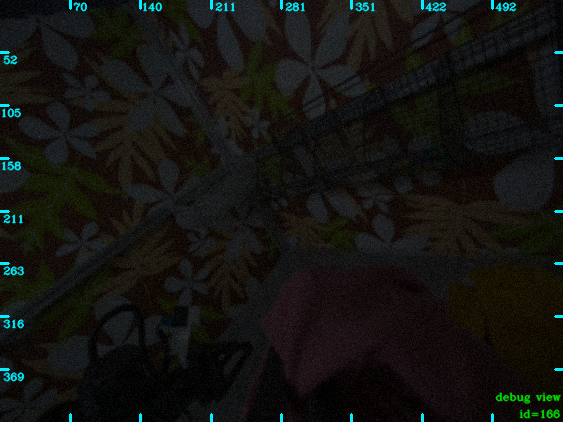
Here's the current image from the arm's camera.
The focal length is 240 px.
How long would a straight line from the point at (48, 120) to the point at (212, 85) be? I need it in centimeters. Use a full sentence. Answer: Measured in 3D, the distance from the point at (48, 120) to the point at (212, 85) is 42.4cm.
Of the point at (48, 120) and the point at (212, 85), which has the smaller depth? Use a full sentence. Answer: Between the point at (212, 85) and the point at (48, 120), the nearer to the camera turns out to be the point at (48, 120).
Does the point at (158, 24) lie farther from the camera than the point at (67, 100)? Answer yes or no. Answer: yes
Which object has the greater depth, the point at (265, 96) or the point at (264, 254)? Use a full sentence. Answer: In this photo, of the point at (265, 96) and the point at (264, 254), the more distant one is the point at (264, 254).
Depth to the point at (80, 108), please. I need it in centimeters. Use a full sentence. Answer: The depth at the point at (80, 108) is 65.3cm.
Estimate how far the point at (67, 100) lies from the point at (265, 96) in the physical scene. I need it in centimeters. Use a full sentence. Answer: The estimated distance from the point at (67, 100) to the point at (265, 96) is 51.1cm.
